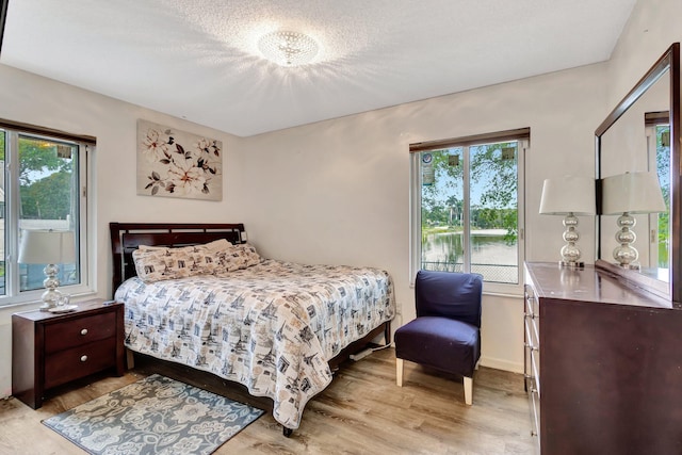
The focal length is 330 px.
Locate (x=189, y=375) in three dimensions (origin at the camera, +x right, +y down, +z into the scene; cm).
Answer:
(-125, 122, 275)

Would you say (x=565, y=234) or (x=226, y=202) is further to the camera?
(x=226, y=202)

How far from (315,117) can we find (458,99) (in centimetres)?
151

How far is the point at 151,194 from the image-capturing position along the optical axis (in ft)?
11.1

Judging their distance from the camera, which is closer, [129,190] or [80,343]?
[80,343]

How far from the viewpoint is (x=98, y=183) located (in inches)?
117

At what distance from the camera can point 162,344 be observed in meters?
2.56

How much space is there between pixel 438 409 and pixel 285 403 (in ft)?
3.44

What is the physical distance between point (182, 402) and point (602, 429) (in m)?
2.38

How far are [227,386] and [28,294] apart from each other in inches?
68.3

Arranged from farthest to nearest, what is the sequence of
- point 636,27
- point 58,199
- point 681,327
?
point 58,199 → point 636,27 → point 681,327

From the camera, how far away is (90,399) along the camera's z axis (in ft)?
7.78

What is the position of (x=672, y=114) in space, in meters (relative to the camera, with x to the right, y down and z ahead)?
(1.20, -0.41, 1.21)

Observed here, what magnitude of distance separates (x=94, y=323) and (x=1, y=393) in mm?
734

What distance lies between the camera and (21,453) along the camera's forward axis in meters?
1.81

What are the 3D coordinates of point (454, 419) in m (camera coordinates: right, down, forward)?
(0.72, 1.22, 2.12)

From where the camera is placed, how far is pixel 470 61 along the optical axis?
244 cm

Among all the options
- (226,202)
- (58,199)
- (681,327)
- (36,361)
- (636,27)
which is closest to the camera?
(681,327)

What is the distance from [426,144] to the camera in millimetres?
3178

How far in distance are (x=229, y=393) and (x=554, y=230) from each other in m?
2.78

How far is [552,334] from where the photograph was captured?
48.3 inches

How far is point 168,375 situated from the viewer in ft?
9.00
